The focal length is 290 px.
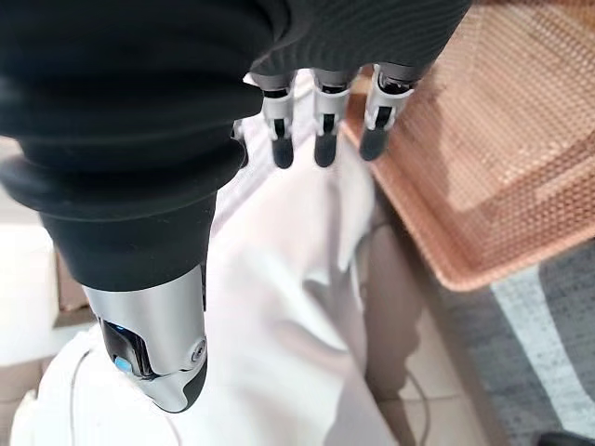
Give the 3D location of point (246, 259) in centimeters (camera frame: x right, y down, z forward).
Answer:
(-5.1, 3.0, 38.0)

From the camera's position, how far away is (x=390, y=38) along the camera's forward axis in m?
0.09

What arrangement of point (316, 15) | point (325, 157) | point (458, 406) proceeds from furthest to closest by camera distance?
point (458, 406) → point (325, 157) → point (316, 15)

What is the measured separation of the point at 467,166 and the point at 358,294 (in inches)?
9.52

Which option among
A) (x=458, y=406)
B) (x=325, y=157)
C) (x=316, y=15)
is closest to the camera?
(x=316, y=15)

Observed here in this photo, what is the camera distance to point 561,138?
36.2 cm

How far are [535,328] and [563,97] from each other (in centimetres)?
34.8

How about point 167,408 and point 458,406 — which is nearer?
point 167,408

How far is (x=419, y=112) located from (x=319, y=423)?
463 millimetres

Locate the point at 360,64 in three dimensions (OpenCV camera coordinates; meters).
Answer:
(0.025, -0.058, 0.101)

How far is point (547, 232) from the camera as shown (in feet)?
1.17

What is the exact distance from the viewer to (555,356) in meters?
0.46

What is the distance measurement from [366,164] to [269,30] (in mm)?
407

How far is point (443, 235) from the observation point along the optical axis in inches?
16.51

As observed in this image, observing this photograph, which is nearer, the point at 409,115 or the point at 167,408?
the point at 167,408

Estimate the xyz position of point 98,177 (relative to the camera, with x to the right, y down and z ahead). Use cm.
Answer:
(-2.9, -0.9, 4.6)

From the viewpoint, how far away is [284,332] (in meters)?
0.35

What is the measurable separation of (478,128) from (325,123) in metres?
0.38

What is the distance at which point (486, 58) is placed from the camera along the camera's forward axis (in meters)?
0.42

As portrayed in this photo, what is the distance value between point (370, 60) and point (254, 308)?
307 mm

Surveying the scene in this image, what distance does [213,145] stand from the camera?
0.203 feet

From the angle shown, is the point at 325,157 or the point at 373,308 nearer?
the point at 325,157

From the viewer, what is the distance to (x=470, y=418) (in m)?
0.35
